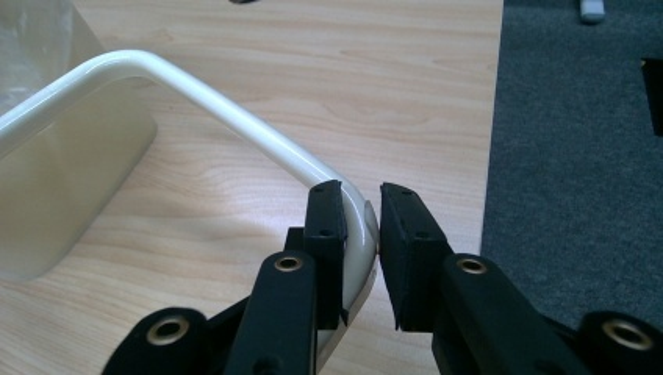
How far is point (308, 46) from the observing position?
0.964 ft

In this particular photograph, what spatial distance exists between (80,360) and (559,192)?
40.12 inches

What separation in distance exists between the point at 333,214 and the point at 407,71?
20.9 cm

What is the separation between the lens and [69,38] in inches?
7.23

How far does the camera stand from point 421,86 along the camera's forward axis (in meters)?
0.249

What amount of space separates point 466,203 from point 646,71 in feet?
4.325

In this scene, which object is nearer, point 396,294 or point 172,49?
point 396,294

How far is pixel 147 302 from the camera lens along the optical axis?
0.187 meters

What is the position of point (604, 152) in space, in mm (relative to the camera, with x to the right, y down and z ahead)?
(755, -96, 931)

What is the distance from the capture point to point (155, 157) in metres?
0.246

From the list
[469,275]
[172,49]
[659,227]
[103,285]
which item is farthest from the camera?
[659,227]

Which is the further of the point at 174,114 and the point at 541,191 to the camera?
the point at 541,191

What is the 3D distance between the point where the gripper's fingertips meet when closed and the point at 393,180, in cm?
10.1

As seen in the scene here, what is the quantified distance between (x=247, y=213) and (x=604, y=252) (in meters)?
0.920

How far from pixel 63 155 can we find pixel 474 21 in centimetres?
31.3

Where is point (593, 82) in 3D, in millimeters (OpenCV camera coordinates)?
(832, -334, 1069)

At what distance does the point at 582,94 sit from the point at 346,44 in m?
1.091

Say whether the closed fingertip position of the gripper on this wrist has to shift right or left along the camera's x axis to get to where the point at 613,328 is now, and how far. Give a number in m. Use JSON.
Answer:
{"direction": "right", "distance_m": 0.038}

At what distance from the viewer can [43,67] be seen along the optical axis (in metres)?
0.174

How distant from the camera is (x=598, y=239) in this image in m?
0.812

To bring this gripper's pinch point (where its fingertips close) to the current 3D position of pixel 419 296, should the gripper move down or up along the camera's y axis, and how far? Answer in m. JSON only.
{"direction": "down", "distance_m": 0.018}

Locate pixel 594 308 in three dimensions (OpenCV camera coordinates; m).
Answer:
(0.578, 0.267, 0.739)

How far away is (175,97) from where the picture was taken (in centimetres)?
28.0

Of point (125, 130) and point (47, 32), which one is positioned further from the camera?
point (125, 130)

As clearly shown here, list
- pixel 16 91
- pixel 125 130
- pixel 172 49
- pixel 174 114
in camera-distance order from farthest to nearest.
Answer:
pixel 172 49 → pixel 174 114 → pixel 125 130 → pixel 16 91

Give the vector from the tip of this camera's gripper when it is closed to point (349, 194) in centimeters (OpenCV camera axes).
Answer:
(-0.3, -0.4, 0.1)

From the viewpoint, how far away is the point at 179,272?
19.4 cm
